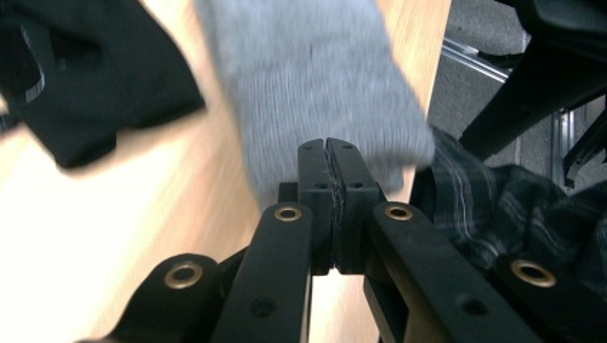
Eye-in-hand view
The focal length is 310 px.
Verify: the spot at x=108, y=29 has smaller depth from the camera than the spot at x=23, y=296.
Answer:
no
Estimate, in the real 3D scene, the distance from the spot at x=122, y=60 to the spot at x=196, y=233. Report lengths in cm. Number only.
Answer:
11.0
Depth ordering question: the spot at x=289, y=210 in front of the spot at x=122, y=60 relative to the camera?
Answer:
yes
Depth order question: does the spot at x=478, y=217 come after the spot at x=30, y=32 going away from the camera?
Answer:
yes
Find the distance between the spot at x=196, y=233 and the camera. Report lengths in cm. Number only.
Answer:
16.9
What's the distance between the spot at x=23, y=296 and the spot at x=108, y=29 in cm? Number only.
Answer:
15.0
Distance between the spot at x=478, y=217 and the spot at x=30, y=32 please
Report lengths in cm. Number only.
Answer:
35.7
